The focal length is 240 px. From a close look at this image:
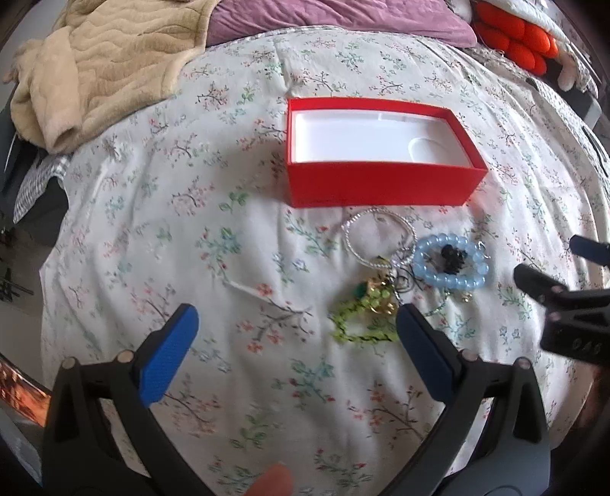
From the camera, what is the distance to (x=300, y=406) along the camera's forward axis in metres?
0.132

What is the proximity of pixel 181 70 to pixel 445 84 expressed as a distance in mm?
488

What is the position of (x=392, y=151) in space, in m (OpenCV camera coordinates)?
(0.087, -0.080, 0.189)

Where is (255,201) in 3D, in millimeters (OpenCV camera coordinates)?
(-36, -35, 209)

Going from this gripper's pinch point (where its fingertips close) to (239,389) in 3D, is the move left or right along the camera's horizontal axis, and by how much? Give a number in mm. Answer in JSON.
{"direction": "left", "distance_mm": 41}

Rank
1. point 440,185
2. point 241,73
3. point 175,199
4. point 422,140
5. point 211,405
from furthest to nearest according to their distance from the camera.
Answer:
1. point 241,73
2. point 175,199
3. point 422,140
4. point 440,185
5. point 211,405

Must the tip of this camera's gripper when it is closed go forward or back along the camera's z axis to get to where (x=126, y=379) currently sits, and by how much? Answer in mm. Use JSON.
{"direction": "back", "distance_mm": 81}

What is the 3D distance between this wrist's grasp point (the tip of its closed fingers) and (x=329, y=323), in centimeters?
4.9

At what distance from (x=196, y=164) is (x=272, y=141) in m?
0.092

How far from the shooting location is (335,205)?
20.6cm

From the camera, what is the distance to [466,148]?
0.174 m

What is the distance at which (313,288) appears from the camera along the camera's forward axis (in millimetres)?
175

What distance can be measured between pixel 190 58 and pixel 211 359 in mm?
517

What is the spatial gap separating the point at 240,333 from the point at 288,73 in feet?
1.136

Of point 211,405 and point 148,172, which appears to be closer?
point 211,405

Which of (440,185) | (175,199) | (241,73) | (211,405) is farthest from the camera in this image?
(241,73)

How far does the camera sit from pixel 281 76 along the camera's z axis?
29.2 cm

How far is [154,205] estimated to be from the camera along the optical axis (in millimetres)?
232

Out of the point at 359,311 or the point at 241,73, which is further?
the point at 241,73

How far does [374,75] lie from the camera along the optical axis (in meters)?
0.289

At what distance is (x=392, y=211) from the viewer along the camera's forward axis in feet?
0.659

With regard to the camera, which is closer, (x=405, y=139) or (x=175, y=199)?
(x=405, y=139)

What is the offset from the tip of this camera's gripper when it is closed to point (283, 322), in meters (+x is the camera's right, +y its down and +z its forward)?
(-0.009, 0.025, 0.034)

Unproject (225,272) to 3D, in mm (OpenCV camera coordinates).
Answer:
(-57, 26, 185)

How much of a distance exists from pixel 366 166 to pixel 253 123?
16.8 cm

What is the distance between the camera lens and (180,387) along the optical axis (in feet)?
0.483

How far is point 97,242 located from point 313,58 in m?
0.419
